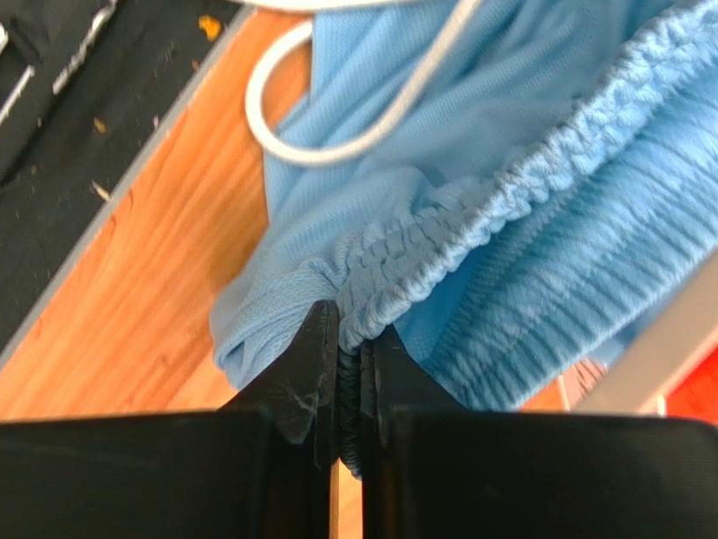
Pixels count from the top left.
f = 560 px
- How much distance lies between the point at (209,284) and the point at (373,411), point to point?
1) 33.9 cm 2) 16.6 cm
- 2
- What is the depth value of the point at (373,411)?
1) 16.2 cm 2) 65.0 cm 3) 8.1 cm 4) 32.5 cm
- 3
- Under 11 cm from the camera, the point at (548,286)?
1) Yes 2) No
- 2
